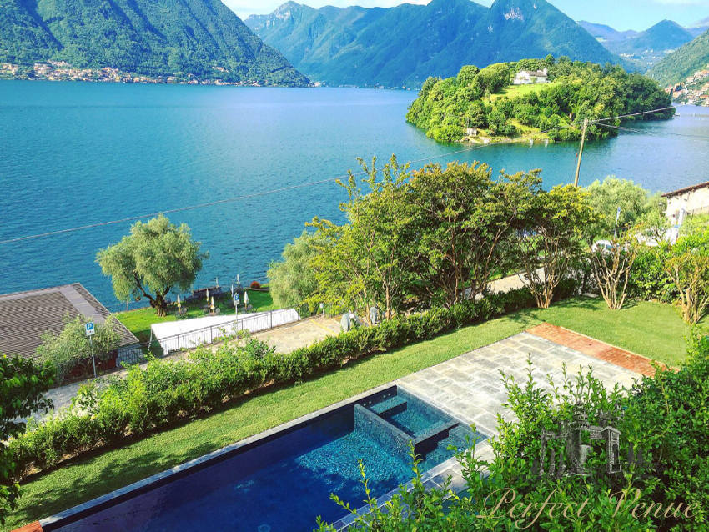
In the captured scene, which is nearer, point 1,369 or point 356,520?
point 356,520

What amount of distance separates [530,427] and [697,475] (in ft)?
6.11

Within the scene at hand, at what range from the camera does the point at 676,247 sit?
1662 cm

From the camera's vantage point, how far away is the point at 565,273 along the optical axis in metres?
18.6

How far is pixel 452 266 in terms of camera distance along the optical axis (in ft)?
57.2

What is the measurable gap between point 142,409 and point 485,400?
769 cm

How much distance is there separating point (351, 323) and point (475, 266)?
15.6 ft

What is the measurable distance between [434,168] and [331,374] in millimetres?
7169

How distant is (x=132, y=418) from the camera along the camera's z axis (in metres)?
10.5

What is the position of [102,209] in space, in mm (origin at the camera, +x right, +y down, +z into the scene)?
(-22393, -4997, 44469)

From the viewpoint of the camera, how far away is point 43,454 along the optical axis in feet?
31.4

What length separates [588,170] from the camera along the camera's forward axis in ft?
201

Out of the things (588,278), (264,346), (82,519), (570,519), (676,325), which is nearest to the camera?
(570,519)

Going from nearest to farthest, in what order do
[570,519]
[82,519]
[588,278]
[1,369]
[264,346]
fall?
[570,519]
[1,369]
[82,519]
[264,346]
[588,278]

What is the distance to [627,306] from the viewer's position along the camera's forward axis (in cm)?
1811

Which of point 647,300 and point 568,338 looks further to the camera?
point 647,300

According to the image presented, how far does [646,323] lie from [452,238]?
23.5 feet

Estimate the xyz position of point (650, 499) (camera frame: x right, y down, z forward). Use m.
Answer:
(3.12, 2.47, 5.29)

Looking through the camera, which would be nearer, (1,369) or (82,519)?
(1,369)

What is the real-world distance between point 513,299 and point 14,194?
48.3 meters

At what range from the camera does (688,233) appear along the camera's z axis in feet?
64.5

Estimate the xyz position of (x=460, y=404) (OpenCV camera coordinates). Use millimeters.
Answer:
(2468, 3229, 11719)

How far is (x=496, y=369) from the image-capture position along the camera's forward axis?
13336mm
